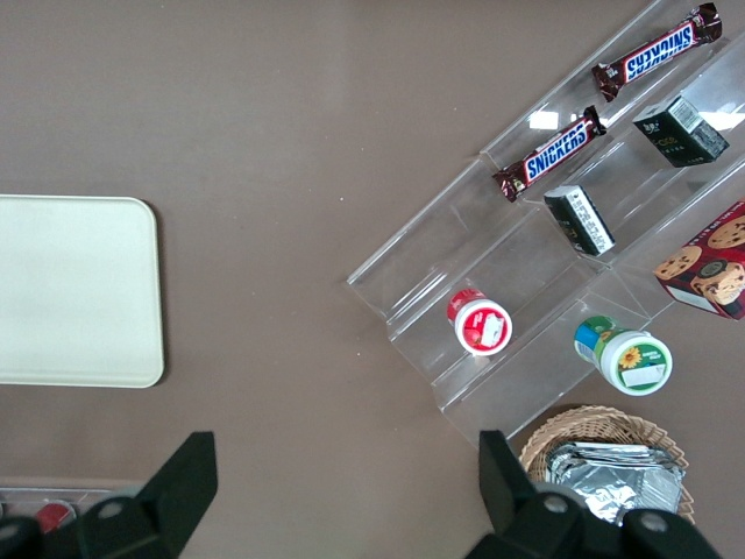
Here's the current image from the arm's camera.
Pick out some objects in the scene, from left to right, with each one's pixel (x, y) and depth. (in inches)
white red bottle: [481, 325], 16.1 in
clear plastic shelf organizer: [516, 254], 23.5 in
chocolate candy bar: [518, 176], 20.0 in
black white small box: [570, 206], 17.1 in
round wicker basket: [588, 424], 24.3 in
white green bottle: [634, 362], 14.7 in

